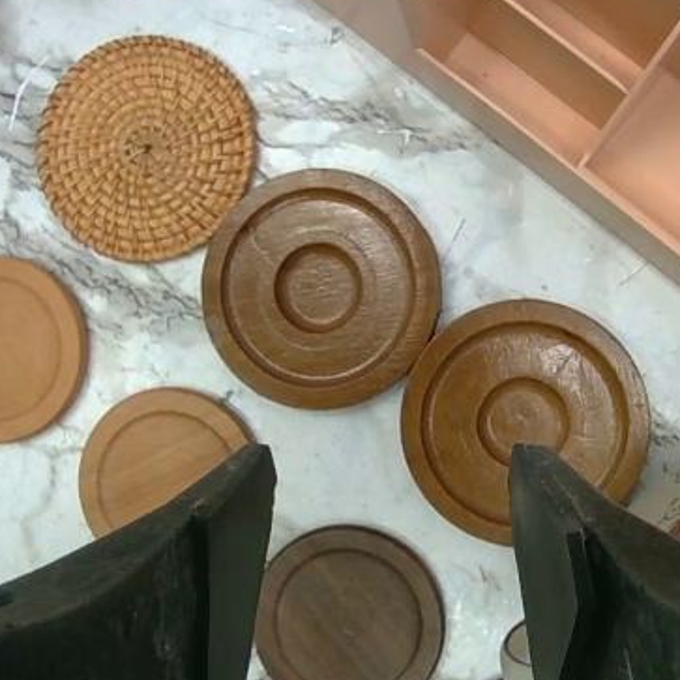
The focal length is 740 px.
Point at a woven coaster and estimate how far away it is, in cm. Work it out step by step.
Pixel: (148, 124)
Edges: (75, 236), (214, 57)
Apparent span = sqrt((214 - 75)^2 + (236 - 57)^2) = 227 px
True span: about 10.7 cm
Distance = focal length * true span / apparent span = 740 * 10.7 / 227 = 34.9 cm
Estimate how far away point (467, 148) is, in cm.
33.7
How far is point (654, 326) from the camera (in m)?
0.330
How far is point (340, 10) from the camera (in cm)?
32.6
